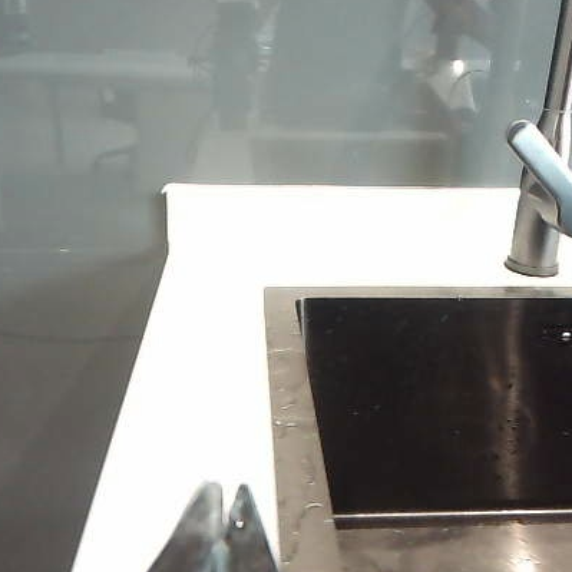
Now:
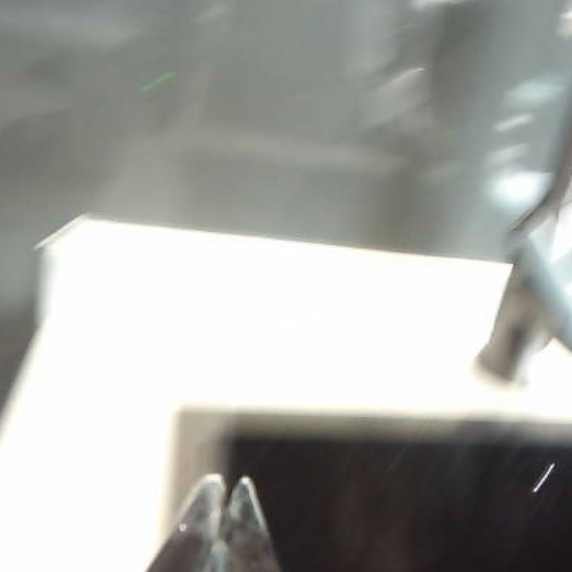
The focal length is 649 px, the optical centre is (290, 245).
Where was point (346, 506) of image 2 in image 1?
[403, 361]
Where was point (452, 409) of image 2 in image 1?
[487, 287]
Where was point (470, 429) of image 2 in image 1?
[500, 296]
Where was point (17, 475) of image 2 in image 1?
[160, 327]
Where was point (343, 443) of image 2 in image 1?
[395, 308]
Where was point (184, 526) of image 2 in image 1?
on the gripper
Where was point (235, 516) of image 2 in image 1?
on the gripper
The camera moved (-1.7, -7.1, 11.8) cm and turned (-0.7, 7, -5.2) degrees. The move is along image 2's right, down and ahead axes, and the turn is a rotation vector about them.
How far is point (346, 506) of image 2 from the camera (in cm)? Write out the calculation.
Match in image 1: (403, 361)
Lens distortion: small
Without the rotation = (403, 361) rotated by (0.7, -7, 5.2) degrees = (312, 357)
Parallax in y = 357 − 506 = -149 px
Pixels from centre = 357 − 245 = 112 px
Depth = (focal length × move down − pixels from centre × move ahead) ÷ parallax = (649 × (-7.1) − 112 × 11.8) ÷ (-149) = (-4607.9 − 1321.6) ÷ (-149) = -5929.5 ÷ (-149) = 39.8 cm
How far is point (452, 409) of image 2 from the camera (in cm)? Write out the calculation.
Match in image 1: (487, 287)
Lens distortion: small
Without the rotation = (487, 287) rotated by (0.7, -7, 5.2) degrees = (399, 292)
Parallax in y = 292 − 409 = -117 px
Pixels from centre = 292 − 245 = 47 px
Depth = (focal length × move down − pixels from centre × move ahead) ÷ parallax = (649 × (-7.1) − 47 × 11.8) ÷ (-117) = (-4607.9 − 554.6) ÷ (-117) = -5162.5 ÷ (-117) = 44.1 cm
